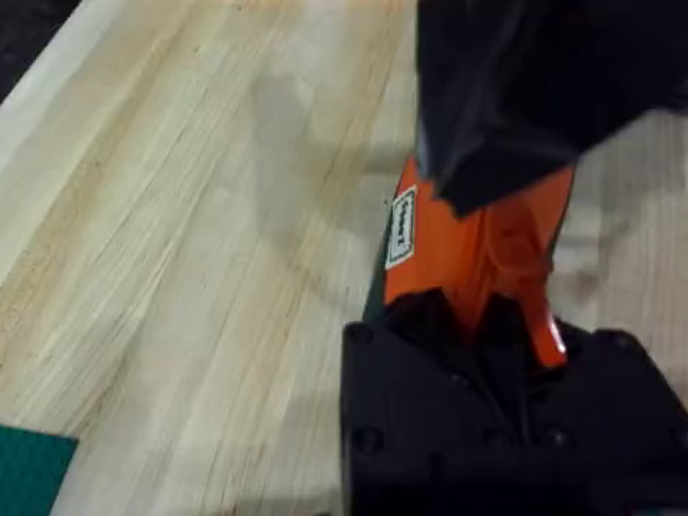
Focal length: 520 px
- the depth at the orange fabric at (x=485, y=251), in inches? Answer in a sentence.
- The orange fabric at (x=485, y=251) has a depth from the camera of 6.6 in.
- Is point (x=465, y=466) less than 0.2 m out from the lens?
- Yes
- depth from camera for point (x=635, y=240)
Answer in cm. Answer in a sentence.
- Point (x=635, y=240) is at a depth of 28.2 cm.
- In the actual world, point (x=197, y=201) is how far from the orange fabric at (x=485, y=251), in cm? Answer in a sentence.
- The real-world distance between point (x=197, y=201) and the orange fabric at (x=485, y=251) is approximately 20.2 cm.
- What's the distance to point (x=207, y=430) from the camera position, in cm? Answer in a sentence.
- Measured from the camera, point (x=207, y=430) is 24.5 cm away.
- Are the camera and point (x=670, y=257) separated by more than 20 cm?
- Yes
